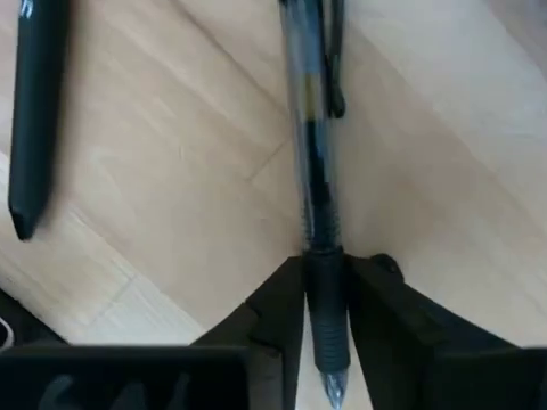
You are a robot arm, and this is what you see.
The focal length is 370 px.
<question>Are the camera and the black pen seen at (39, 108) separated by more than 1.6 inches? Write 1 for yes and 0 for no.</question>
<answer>1</answer>
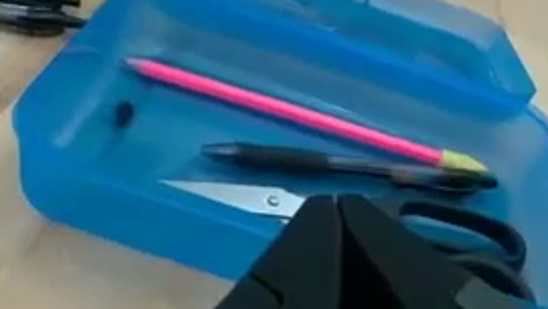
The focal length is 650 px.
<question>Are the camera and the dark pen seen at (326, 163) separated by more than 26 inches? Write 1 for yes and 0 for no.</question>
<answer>0</answer>
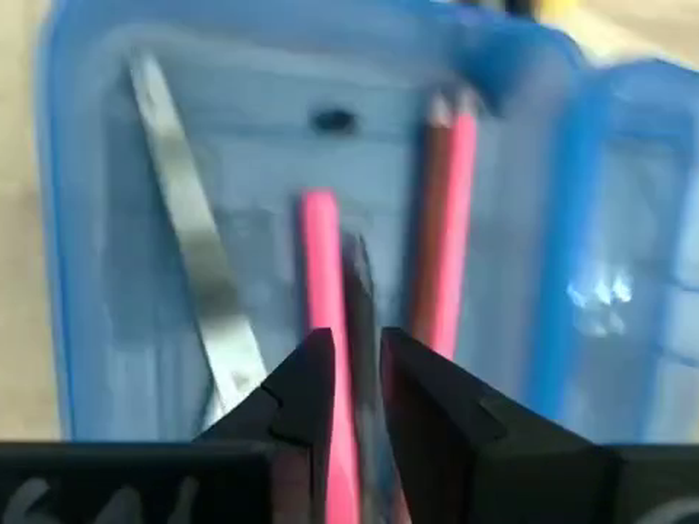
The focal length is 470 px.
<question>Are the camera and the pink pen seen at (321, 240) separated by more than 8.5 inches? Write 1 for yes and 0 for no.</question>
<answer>0</answer>
